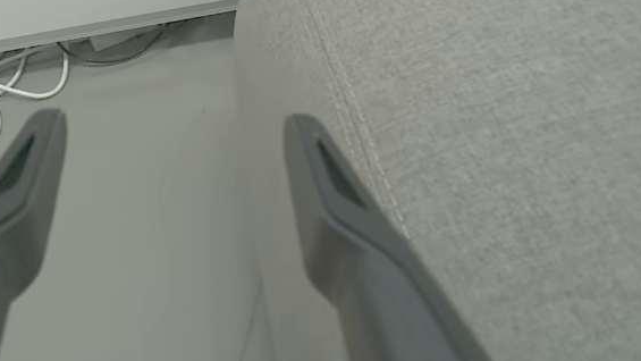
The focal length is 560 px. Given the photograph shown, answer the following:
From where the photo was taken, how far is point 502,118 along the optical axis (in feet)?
0.66

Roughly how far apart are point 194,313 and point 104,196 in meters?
0.18

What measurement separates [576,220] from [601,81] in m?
0.06

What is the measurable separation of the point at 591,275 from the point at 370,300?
113mm

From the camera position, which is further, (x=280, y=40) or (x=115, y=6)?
(x=115, y=6)

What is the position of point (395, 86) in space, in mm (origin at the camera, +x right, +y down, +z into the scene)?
(28, -37, 225)

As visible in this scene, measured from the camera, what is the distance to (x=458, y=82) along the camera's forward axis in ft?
0.71

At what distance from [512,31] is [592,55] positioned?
2.8cm

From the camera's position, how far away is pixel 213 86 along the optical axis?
732mm

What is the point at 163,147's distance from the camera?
0.66m

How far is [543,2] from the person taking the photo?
23.3cm

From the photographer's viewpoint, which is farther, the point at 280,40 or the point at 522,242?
the point at 280,40

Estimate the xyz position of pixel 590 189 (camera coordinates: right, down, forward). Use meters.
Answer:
(0.076, 0.001, 0.182)

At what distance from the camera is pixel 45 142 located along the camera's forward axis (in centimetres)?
8.7

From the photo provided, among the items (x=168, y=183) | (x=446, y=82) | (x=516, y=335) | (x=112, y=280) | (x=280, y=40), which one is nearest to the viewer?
(x=516, y=335)

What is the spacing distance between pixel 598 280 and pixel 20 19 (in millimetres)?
717

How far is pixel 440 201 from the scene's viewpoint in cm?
19.3

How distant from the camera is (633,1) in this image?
0.744 ft

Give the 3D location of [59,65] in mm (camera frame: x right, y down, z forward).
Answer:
(-383, -167, 752)

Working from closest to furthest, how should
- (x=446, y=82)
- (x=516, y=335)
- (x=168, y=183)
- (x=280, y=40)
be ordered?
(x=516, y=335), (x=446, y=82), (x=280, y=40), (x=168, y=183)

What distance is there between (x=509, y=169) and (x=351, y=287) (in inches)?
4.87

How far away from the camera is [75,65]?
75.5cm

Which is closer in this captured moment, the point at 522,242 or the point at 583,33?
the point at 522,242
